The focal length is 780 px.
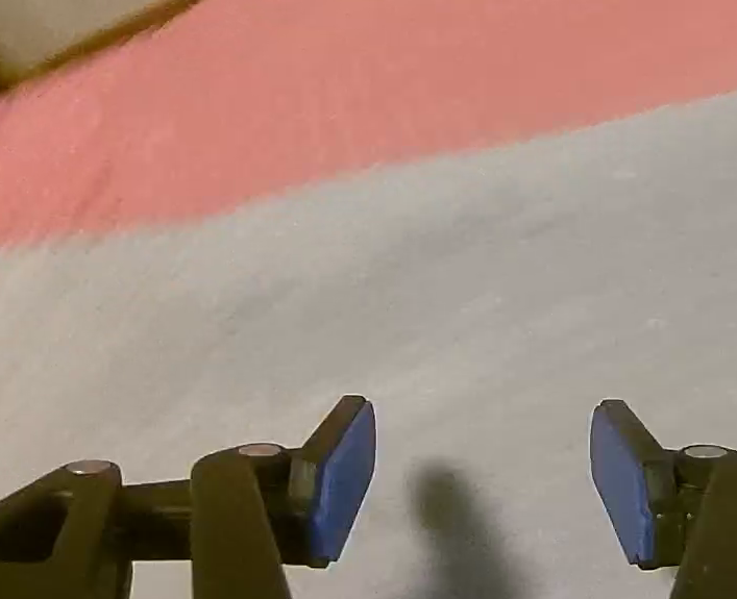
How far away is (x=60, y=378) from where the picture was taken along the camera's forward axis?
0.240 meters

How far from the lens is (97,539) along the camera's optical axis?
0.078m

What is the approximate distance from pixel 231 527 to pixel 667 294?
0.143 m

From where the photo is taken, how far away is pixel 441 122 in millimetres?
268

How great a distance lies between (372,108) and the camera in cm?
28.9

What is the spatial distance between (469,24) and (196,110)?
127 mm

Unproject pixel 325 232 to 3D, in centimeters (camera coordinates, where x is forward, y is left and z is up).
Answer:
(23.9, 1.3, 2.0)

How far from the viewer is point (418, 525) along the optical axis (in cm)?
17.3

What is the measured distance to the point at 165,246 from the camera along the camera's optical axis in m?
0.264

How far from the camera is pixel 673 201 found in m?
0.204

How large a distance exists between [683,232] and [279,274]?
0.388 feet

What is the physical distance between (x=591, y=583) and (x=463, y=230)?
0.108 m

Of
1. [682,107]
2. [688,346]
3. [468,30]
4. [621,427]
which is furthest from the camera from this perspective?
[468,30]

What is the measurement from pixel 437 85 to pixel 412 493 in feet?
0.537

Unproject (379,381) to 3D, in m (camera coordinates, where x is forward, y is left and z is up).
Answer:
(0.203, -0.003, -0.021)

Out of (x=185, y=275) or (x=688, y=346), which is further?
(x=185, y=275)

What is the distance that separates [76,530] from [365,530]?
10.6 cm

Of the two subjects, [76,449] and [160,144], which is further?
[160,144]

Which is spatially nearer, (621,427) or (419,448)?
(621,427)

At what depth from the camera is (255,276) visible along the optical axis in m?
0.240

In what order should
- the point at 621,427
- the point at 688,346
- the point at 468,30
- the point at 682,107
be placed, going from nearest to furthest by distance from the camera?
the point at 621,427 < the point at 688,346 < the point at 682,107 < the point at 468,30

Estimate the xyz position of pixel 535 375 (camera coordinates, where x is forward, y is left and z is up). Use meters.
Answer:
(0.188, -0.040, -0.019)

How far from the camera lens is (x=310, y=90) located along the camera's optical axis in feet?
1.039
